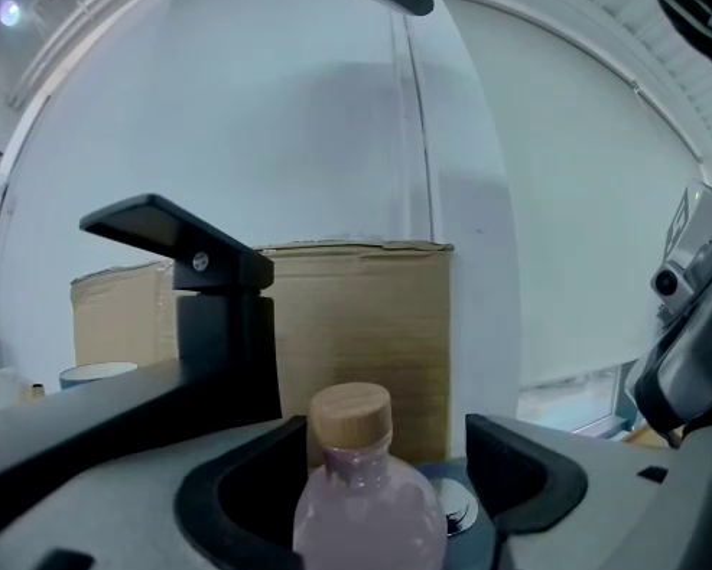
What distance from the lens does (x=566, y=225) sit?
0.423 metres

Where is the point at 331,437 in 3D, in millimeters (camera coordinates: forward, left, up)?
(65, 10, -53)

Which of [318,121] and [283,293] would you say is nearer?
[283,293]

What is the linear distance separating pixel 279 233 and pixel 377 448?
234 millimetres

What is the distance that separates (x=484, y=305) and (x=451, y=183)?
140 millimetres

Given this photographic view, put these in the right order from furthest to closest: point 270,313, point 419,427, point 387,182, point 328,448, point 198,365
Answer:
point 387,182, point 419,427, point 270,313, point 198,365, point 328,448

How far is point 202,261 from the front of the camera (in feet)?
0.314

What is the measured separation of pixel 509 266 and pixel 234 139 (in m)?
0.393

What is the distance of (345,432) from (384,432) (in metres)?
0.022

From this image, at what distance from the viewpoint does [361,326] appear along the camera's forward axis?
0.627 feet

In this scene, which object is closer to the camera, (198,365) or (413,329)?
(198,365)

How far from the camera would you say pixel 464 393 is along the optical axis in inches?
7.23

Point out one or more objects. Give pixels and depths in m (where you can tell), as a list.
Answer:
- cardboard box (361, 322): 0.192 m
- black faucet (187, 312)

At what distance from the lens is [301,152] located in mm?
262

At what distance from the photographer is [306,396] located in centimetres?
18.4

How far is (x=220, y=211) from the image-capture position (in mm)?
257

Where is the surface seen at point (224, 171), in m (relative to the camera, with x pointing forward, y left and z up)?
(0.267, 0.178, 0.154)

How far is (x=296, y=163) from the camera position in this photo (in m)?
0.260
